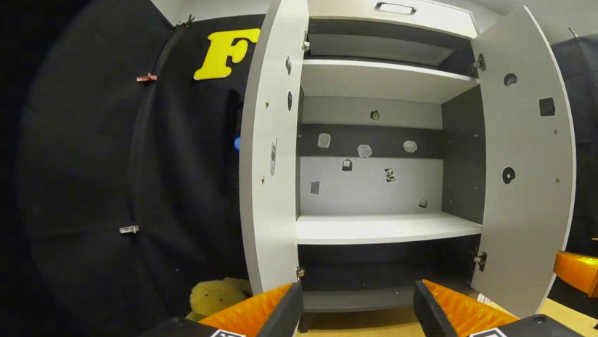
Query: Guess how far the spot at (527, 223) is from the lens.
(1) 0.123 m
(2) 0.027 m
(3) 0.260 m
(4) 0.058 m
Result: 3
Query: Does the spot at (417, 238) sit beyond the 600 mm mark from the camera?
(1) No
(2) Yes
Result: 1
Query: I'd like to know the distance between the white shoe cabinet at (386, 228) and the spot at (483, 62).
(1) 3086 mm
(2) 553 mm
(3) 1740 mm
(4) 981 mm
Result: 2
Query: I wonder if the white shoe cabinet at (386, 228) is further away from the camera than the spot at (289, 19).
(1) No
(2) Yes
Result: 2
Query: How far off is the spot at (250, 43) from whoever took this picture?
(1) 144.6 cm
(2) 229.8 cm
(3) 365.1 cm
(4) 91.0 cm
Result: 4
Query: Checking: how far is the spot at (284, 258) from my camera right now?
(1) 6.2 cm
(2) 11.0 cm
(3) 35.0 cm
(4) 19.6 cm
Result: 3
